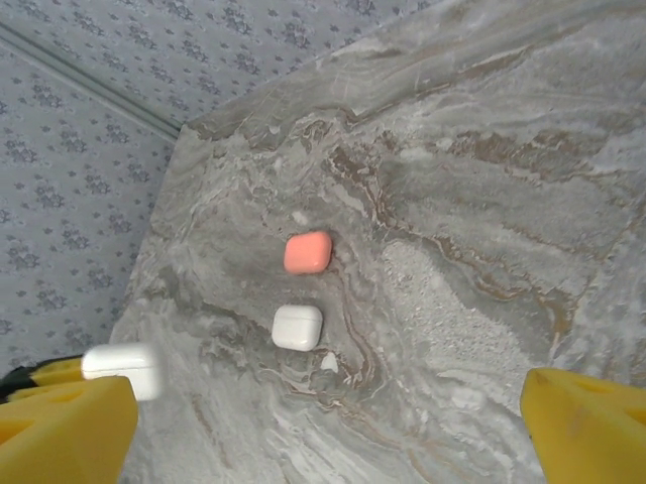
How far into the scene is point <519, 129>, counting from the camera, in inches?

Around 12.9 in

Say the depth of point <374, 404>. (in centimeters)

Around 32.8 cm

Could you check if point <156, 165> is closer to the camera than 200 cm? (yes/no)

Yes

